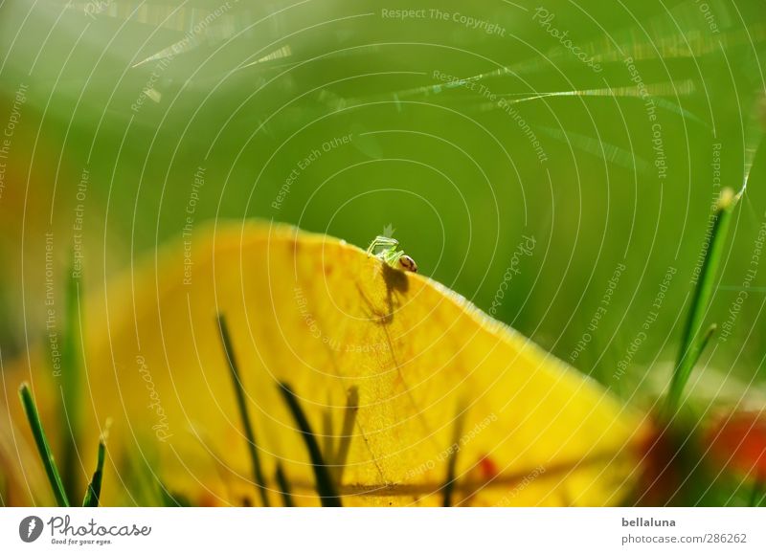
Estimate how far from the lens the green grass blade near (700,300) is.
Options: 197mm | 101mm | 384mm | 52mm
101mm

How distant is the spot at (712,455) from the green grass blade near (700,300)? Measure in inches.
0.6in.

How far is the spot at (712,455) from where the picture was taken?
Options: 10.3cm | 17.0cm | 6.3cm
10.3cm

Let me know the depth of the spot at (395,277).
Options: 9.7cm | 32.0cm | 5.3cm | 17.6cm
9.7cm

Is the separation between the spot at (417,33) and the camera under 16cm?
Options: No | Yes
Yes

